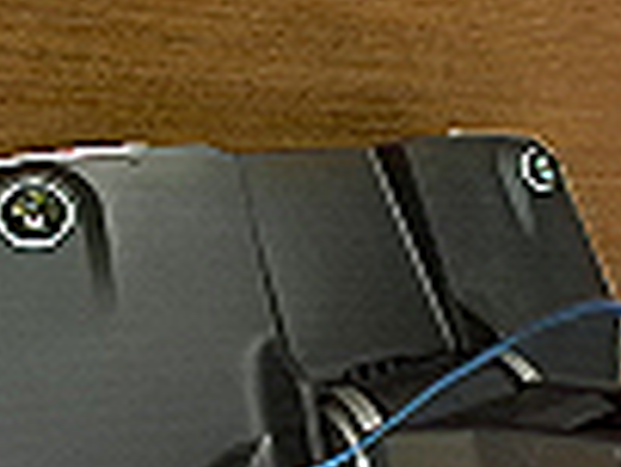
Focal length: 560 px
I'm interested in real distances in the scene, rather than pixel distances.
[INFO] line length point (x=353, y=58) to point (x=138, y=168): 45.2 cm
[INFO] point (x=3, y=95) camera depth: 77.0 cm
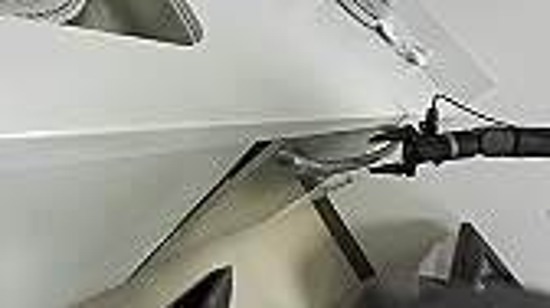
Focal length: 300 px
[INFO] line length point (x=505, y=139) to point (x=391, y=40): 62.2 cm
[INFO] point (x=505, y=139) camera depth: 62.7 cm
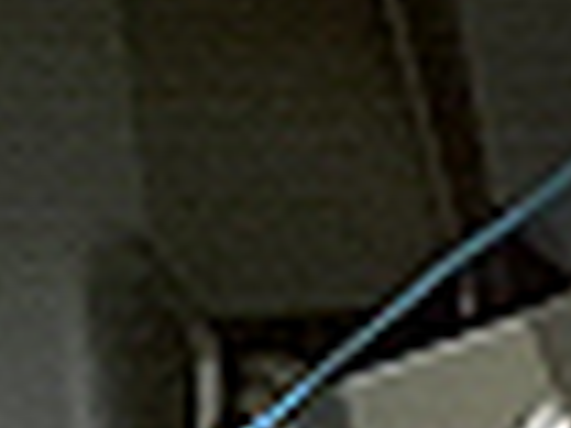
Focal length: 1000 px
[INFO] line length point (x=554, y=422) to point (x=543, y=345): 2.1 cm
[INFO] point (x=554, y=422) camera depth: 29.6 cm
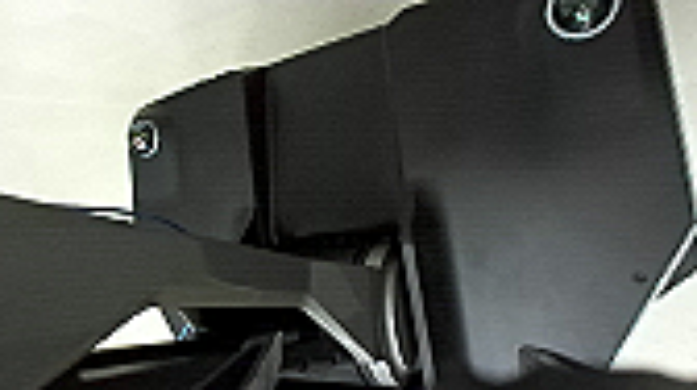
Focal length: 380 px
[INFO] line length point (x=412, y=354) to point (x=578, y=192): 20.4 cm
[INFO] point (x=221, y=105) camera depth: 48.9 cm
